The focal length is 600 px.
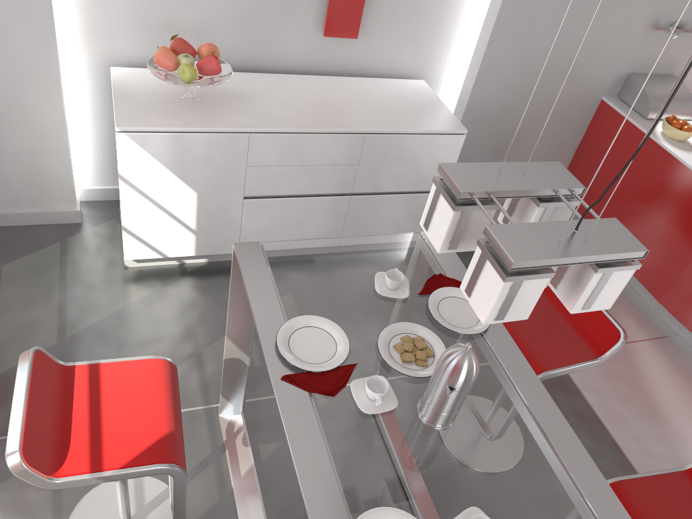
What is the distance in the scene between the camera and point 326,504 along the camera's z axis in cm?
139

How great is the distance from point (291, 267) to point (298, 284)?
0.08 metres

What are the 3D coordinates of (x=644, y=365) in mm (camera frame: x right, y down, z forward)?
(1702, 607, 3419)

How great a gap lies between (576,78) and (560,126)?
1.17 ft

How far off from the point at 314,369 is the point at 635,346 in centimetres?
260

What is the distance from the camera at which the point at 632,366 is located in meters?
3.40

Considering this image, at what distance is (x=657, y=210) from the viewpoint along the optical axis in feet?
12.2

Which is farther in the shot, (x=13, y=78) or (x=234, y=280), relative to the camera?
(x=13, y=78)

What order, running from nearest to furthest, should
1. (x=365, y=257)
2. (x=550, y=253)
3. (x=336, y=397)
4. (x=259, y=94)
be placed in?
(x=550, y=253), (x=336, y=397), (x=365, y=257), (x=259, y=94)

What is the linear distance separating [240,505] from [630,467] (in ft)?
6.05

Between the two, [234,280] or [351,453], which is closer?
[351,453]

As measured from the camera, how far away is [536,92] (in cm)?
386

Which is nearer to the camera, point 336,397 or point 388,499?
point 388,499

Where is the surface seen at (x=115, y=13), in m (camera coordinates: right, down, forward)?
(-1.14, -1.22, 2.96)

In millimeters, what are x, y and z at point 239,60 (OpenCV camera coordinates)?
(-590, -1104, 3323)

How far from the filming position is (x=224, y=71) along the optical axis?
9.56 ft

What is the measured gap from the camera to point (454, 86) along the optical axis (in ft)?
12.7

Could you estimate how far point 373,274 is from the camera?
2.03 meters

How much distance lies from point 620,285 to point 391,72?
2.80 metres

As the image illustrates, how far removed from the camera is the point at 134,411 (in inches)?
69.6

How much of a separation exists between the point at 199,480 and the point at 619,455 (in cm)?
198

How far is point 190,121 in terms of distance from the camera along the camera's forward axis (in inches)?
110

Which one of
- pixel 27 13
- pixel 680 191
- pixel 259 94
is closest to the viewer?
pixel 27 13
